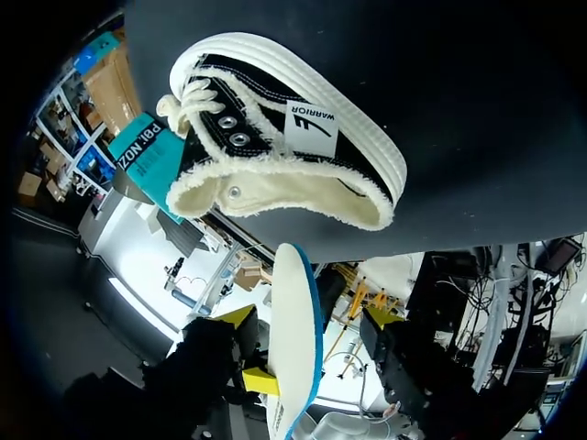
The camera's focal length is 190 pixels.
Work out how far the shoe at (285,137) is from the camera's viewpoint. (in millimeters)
approx. 101 millimeters
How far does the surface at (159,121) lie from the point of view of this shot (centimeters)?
approx. 31.4 centimeters
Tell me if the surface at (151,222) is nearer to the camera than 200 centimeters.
no
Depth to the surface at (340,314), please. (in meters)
approx. 3.083 meters
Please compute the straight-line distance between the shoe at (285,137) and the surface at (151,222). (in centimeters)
approx. 393.9 centimeters
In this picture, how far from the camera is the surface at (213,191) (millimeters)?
approx. 137 millimeters
